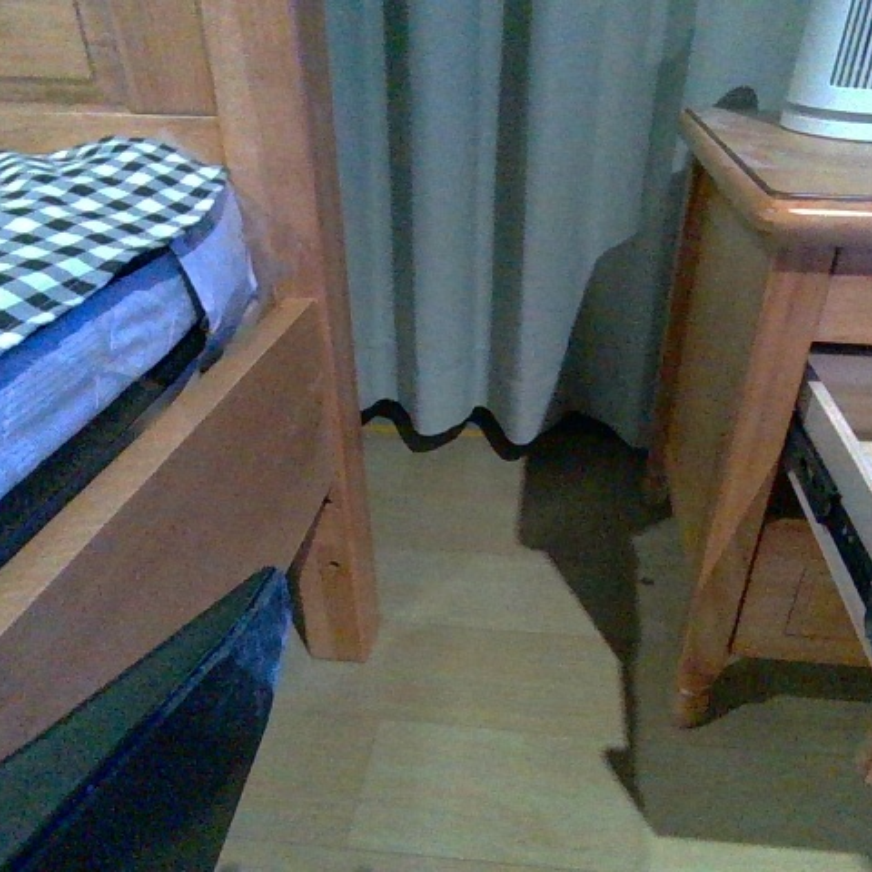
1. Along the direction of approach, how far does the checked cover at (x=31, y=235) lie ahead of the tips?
0.244 metres
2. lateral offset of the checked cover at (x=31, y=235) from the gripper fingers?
left by 0.219 metres
